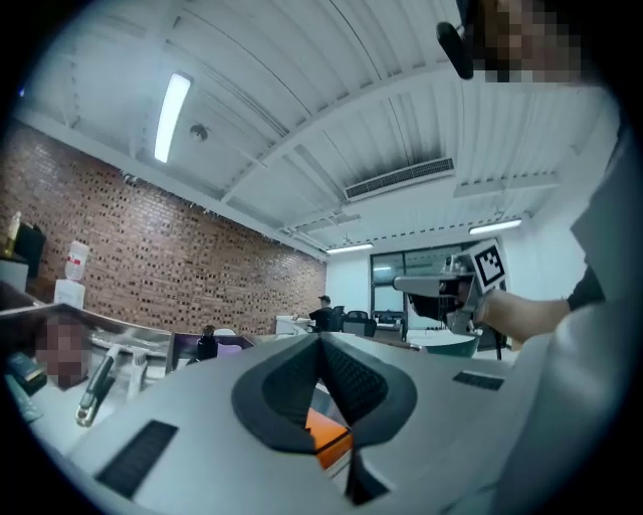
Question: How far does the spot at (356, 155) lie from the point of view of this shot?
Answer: about 2.14 m

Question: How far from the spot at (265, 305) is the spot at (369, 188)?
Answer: about 3.65 m

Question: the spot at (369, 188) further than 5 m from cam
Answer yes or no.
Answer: no

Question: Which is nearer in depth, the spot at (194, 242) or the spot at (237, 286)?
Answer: the spot at (194, 242)

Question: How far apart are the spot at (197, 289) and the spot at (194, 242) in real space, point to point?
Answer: about 0.91 m

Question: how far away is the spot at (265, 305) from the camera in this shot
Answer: about 3.75 m

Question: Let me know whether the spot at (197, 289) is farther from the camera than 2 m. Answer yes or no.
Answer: yes

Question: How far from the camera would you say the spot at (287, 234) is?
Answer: about 4.59 m

